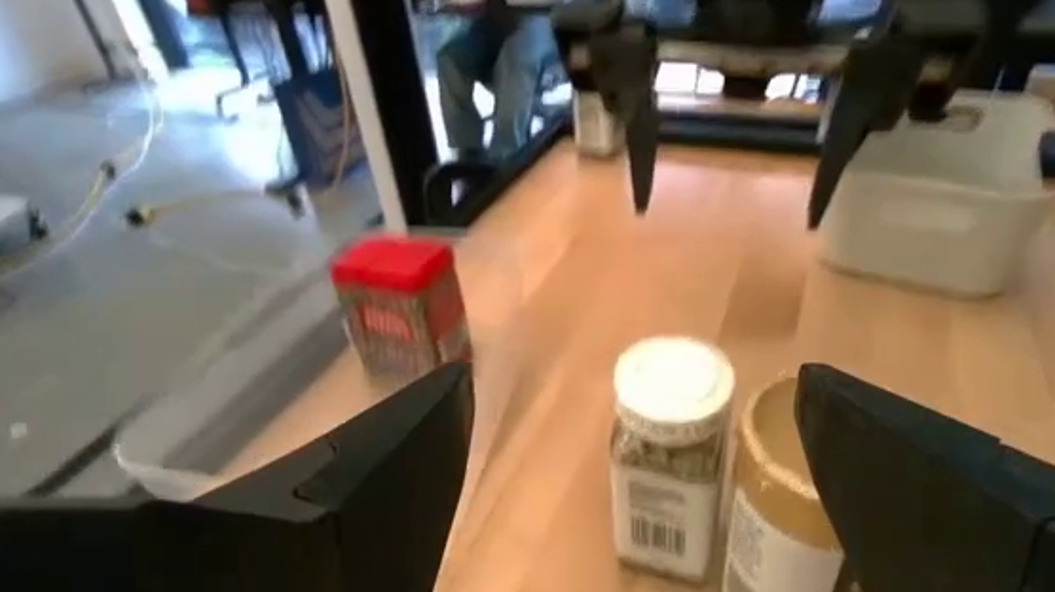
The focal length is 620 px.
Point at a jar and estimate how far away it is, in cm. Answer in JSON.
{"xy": [674, 376], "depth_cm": 22.9}
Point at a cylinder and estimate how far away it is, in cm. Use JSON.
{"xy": [782, 547], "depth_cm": 19.1}
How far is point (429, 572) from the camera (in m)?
0.086
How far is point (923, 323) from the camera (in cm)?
39.9
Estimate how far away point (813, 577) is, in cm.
18.6
